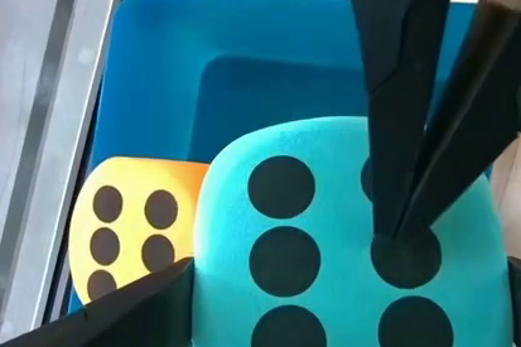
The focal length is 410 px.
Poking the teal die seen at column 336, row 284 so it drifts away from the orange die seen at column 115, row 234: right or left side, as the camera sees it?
left
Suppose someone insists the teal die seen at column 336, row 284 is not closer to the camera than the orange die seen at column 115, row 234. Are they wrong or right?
wrong
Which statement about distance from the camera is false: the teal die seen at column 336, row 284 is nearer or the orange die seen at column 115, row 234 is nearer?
the orange die is nearer
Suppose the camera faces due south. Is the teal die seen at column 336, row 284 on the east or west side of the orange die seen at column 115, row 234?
west
